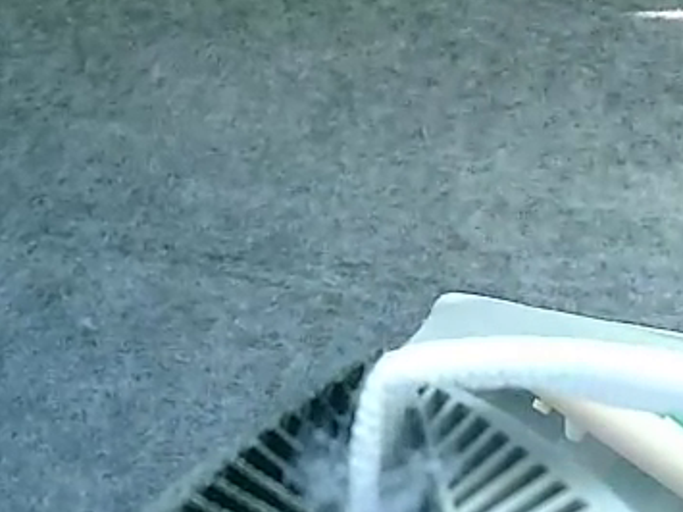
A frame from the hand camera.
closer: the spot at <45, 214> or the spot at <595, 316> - The spot at <595, 316>
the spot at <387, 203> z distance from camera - 319 mm
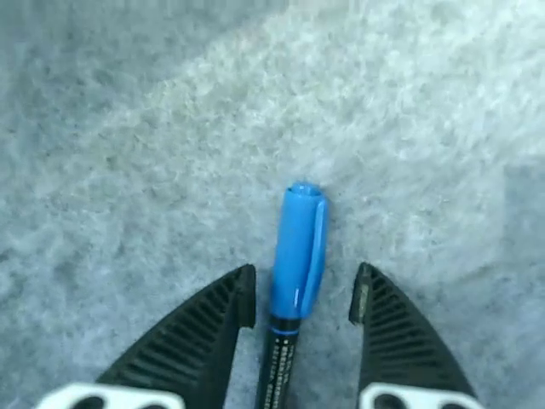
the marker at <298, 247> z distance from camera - 114 mm
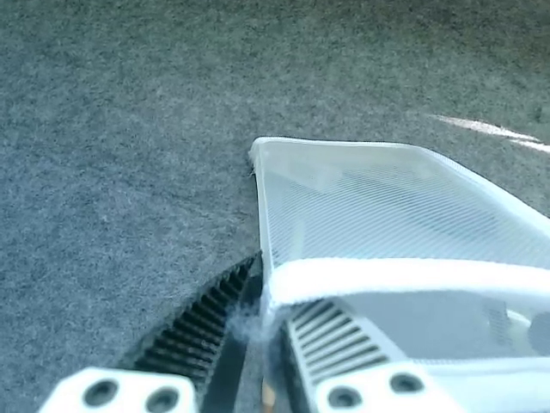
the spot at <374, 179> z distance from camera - 264 mm
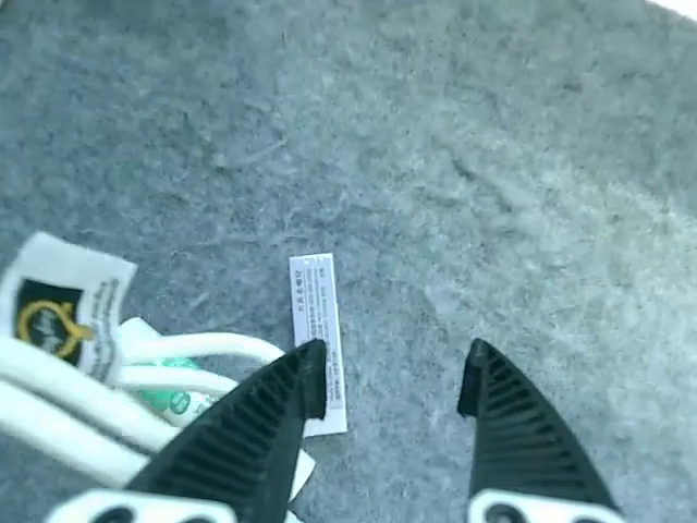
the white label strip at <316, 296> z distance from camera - 175 mm
